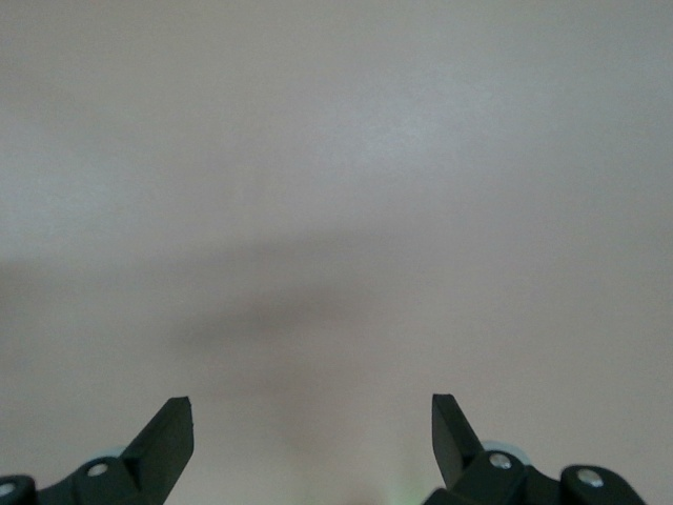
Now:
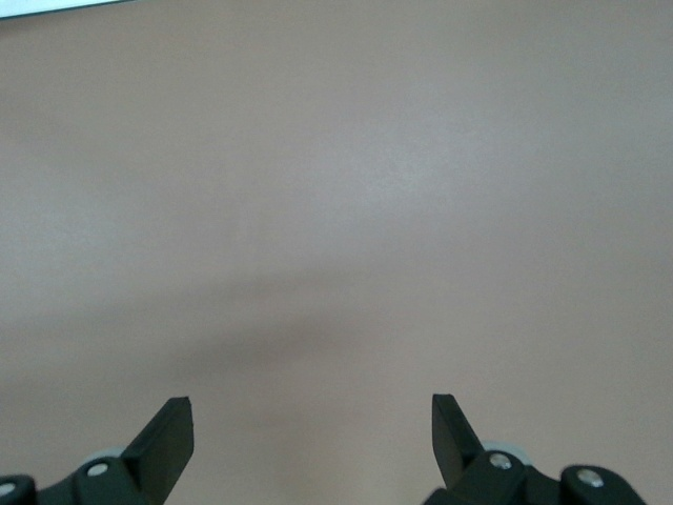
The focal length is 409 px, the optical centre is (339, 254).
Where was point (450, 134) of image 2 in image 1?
[457, 84]
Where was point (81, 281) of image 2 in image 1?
[77, 246]
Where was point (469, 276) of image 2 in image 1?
[475, 236]
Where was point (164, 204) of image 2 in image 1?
[157, 165]
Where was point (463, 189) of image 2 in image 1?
[470, 144]
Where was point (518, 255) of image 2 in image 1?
[527, 213]
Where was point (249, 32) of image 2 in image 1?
out of view
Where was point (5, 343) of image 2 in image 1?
[7, 309]
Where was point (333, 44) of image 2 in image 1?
out of view
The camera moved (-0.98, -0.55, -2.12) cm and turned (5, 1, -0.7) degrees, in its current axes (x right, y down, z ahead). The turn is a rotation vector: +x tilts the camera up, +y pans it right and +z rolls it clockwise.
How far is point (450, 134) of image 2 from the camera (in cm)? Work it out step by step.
In image 1: (457, 84)
Lens distortion: small
Corrected for the turn = (457, 84) rotated by (-5, -1, 0.7) degrees = (448, 127)
Parallax in y = 127 - 134 = -7 px, too small to triangulate
Depth ≈ 61.0 cm
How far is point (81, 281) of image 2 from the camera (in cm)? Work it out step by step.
In image 1: (77, 246)
Lens distortion: small
Corrected for the turn = (77, 246) rotated by (-5, -1, 0.7) degrees = (66, 279)
Parallax in x = 66 - 81 = -15 px
Pixels from centre = 66 - 339 = -273 px
Depth = (focal length · move right - pixels from centre · move ahead) / parallax = (409 · (-0.98) - (-273) · (-2.12)) / (-15) = (-400.82 - 578.76) / (-15) = -979.58 / (-15) = 65.3 cm
